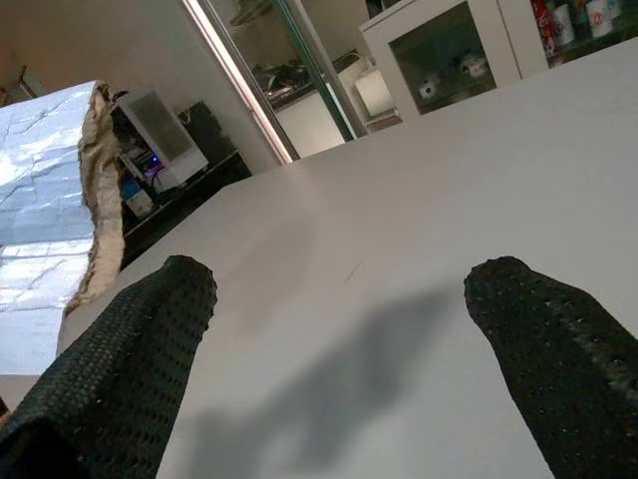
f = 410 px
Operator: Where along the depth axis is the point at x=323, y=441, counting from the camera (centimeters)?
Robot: 21.0
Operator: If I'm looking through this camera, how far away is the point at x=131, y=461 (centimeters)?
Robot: 6.4
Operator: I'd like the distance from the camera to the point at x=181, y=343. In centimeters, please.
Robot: 8.1
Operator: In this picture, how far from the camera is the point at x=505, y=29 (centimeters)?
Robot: 91.0
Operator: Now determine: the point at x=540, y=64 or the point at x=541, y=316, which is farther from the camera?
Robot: point at x=540, y=64
